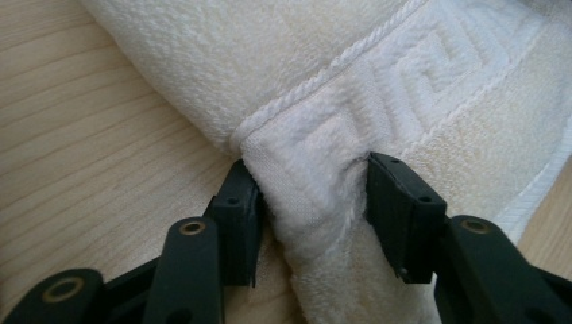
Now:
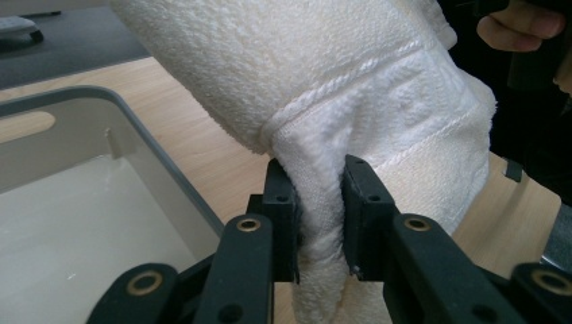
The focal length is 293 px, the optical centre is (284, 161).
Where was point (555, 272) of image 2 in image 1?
on the gripper
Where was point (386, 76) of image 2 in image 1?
moved
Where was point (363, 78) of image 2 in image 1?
moved
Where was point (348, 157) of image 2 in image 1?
moved
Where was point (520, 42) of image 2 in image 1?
out of view
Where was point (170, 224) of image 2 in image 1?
out of view
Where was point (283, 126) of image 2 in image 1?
moved
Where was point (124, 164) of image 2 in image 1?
out of view
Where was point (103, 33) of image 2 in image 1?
out of view
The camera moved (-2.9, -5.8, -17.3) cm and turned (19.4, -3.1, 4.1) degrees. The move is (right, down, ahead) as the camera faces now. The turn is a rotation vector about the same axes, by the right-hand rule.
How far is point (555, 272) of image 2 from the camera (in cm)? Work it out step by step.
Match in image 1: it moves with the camera, so can't triangulate
Depth by eye ≈ 5.6 cm
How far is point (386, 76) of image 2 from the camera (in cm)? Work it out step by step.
Match in image 1: it moved, so can't triangulate
Depth by eye ≈ 9.9 cm
